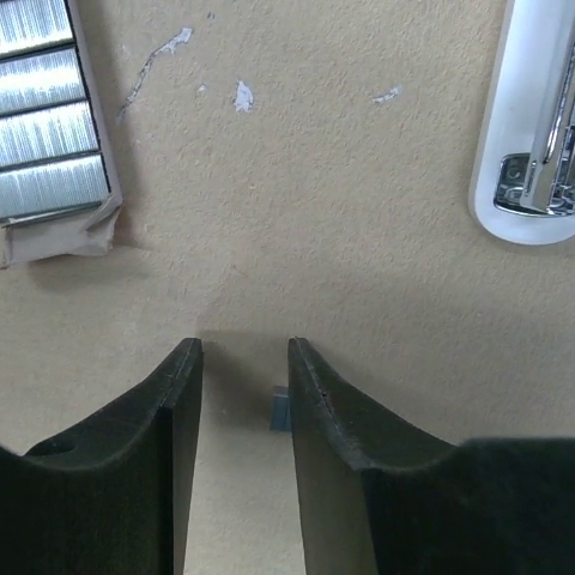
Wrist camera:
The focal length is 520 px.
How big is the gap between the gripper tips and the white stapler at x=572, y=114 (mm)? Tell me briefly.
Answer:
Around 96 mm to the white stapler at x=572, y=114.
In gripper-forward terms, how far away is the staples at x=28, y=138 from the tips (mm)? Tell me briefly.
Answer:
34 mm from the fingertips.
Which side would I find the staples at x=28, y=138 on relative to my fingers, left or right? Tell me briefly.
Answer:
Looks like left.
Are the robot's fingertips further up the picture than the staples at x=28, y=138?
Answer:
No.
